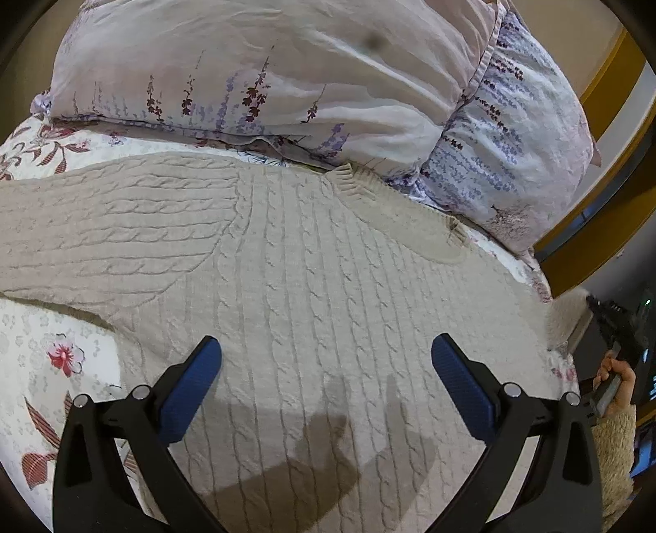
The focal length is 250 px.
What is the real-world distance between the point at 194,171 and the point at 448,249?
29.2 cm

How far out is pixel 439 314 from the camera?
219 mm

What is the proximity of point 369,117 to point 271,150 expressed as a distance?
109 mm

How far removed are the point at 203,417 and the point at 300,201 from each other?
179mm

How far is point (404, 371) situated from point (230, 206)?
0.174 m

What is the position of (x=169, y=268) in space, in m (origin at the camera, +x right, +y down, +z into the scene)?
(-0.092, 0.001, 0.127)

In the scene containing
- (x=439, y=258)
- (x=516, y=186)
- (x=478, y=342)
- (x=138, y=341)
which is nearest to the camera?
(x=138, y=341)

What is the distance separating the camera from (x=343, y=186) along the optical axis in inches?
9.98

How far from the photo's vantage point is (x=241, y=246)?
0.535ft

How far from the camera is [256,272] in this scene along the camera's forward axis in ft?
0.517

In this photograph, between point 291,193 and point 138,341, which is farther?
point 291,193

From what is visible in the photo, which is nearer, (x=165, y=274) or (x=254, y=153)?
(x=165, y=274)

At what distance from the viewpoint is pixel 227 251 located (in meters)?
0.155

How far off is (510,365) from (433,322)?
14.3 cm

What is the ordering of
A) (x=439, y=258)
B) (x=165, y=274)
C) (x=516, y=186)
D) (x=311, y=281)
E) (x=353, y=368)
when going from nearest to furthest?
(x=165, y=274), (x=353, y=368), (x=311, y=281), (x=439, y=258), (x=516, y=186)

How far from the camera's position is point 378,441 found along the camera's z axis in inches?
4.98

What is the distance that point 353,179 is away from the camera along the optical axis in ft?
0.864

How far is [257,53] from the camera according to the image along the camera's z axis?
0.149 meters

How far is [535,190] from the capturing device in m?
0.326

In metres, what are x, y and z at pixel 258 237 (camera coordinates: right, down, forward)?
(-0.049, -0.021, 0.174)

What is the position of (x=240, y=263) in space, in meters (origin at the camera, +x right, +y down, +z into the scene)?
(-0.056, -0.002, 0.155)

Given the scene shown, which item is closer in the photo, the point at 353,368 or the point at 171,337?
the point at 171,337

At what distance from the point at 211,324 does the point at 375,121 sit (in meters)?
0.233
